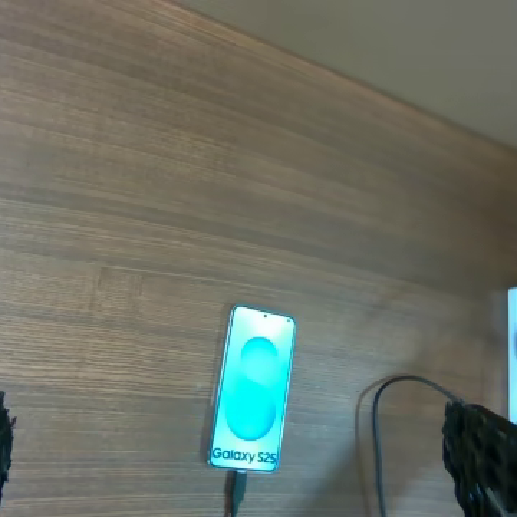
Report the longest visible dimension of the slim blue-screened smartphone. 5.7in
